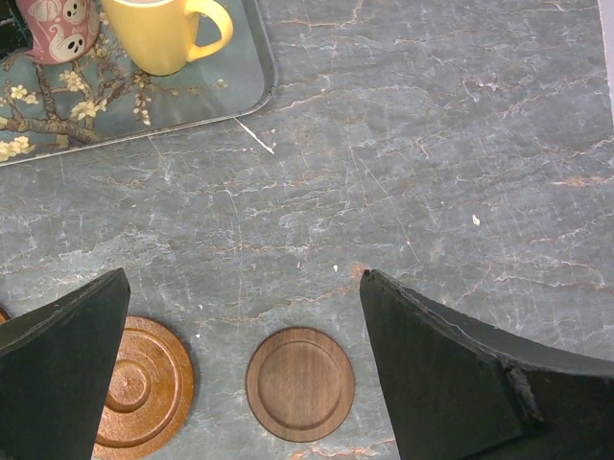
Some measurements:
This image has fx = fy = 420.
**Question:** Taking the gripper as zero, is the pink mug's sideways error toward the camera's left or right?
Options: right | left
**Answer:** left

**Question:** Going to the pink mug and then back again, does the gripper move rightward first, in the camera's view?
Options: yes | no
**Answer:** no

